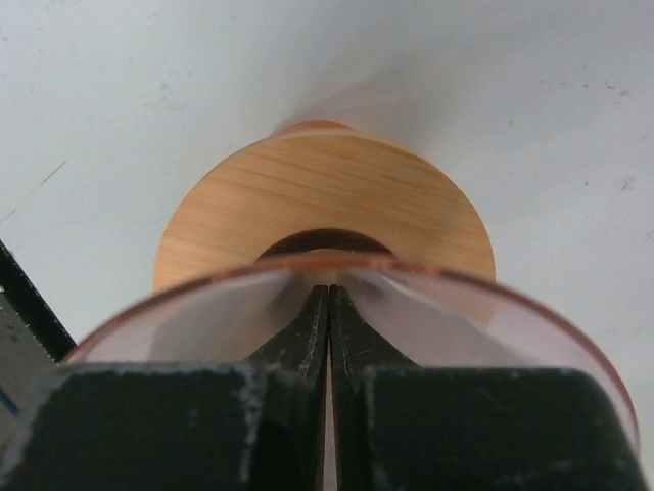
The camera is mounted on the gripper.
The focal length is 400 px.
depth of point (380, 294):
0.130 m
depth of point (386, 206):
0.129 m
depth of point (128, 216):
0.272 m
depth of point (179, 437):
0.031 m
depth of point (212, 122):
0.248 m
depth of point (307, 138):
0.120 m
